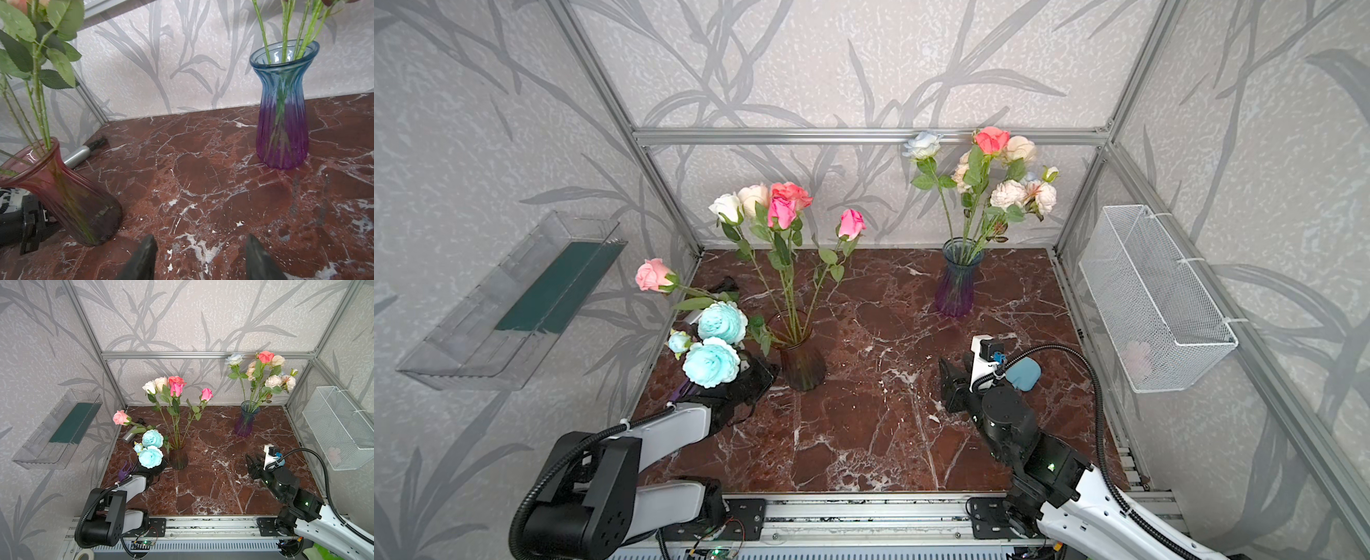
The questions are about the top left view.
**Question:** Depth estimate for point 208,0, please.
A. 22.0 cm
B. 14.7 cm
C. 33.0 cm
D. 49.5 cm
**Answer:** D

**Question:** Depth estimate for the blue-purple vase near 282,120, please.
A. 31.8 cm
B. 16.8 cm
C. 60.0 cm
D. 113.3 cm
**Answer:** A

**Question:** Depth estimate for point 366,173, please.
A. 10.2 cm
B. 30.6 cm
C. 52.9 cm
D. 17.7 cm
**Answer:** B

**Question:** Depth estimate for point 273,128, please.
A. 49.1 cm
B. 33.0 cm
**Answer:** B

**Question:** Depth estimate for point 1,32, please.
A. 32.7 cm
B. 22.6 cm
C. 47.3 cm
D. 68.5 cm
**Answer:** B

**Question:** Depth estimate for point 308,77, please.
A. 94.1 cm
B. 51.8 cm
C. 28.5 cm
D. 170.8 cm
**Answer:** B

